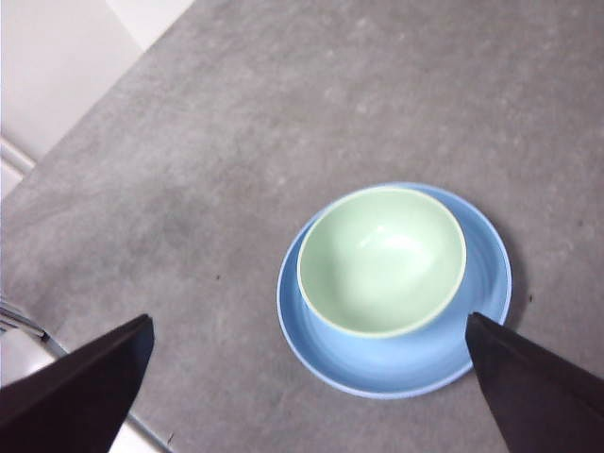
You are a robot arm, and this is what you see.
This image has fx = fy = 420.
What's farther from the viewpoint: the bowl located at (382, 260) or point (367, 396)? Reply in plain English.
Comparing the bowl located at (382, 260) with point (367, 396), the object at greater depth is the bowl located at (382, 260).
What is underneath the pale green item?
A round blue dish is under it.
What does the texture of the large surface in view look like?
It is mottled grey with small light and dark specks, a bit like concrete.
Figure out whether point (204, 289) or the plate located at (415, 362) is nearer the camera. Reply in plain English.
Looking at the plate located at (415, 362) and point (204, 289), what sits nearer the lens is the plate located at (415, 362).
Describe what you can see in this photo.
A pale green bowl or cup sits on a blue dish on a mottled grey surface. Two dark gripper fingers reach in from the lower corners, and there are some pale areas at the left edge.
